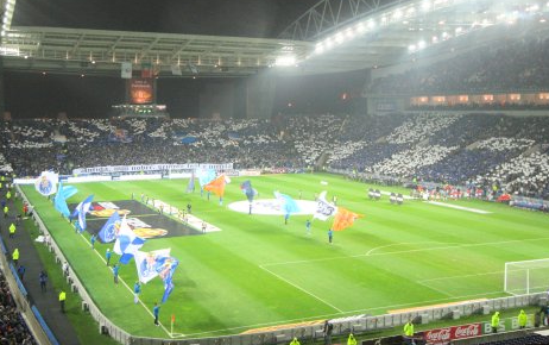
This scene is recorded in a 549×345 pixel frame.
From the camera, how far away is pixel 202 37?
198 ft

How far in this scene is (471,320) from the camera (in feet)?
82.7

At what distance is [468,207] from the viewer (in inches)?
1996

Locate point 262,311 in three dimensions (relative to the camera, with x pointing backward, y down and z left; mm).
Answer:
(-25565, 5662, 533)

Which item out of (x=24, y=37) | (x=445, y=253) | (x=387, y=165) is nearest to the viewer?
(x=445, y=253)

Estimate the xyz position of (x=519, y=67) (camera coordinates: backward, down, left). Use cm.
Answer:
(-6890, -1179, -2736)

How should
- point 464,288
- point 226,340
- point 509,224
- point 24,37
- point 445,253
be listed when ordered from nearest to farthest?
1. point 226,340
2. point 464,288
3. point 445,253
4. point 509,224
5. point 24,37

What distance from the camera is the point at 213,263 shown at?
106ft

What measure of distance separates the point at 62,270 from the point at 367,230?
789 inches

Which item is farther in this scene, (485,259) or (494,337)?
(485,259)

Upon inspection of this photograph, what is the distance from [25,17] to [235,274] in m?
51.6

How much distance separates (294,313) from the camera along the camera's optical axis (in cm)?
2542

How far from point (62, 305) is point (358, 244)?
18.4m

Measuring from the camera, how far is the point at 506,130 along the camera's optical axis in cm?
6466

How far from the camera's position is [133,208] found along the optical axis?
47.3 m

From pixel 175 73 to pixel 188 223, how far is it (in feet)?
119

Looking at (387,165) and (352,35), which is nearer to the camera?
(352,35)

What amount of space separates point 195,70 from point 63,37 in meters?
21.9

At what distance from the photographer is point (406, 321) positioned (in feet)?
79.6

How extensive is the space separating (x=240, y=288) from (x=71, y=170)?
45561mm

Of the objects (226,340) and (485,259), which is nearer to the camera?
(226,340)

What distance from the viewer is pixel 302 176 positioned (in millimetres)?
73682

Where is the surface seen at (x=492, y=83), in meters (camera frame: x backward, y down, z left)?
(-69.96, -10.09, -24.69)
